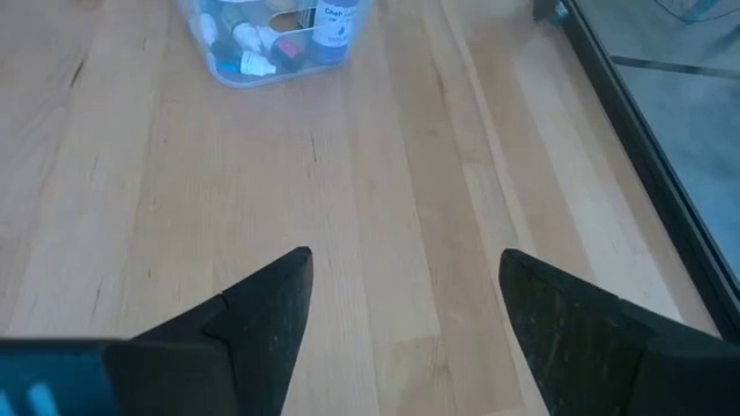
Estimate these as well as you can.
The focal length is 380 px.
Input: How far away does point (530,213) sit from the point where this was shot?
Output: 12in
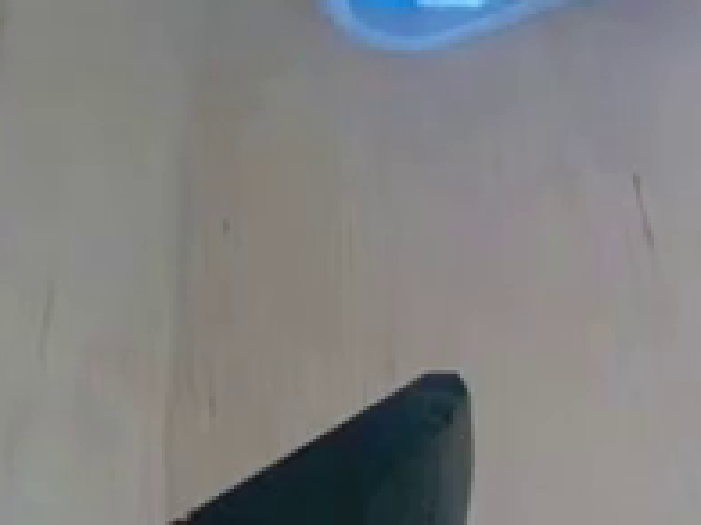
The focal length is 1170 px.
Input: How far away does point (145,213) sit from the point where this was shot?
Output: 12in
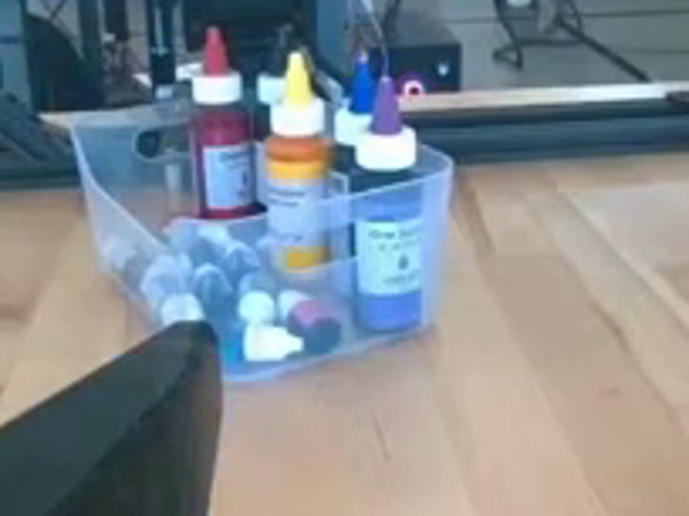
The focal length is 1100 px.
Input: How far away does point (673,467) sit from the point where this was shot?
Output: 17in
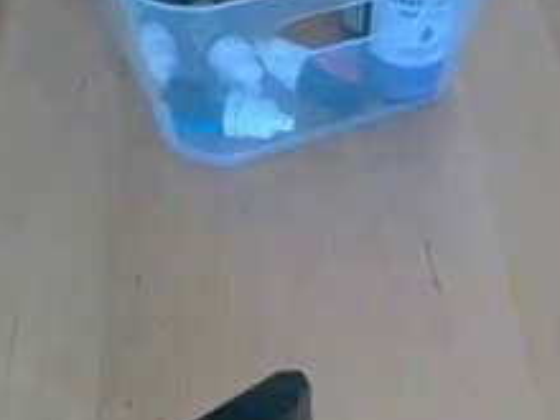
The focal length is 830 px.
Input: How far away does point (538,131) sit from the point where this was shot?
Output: 13in
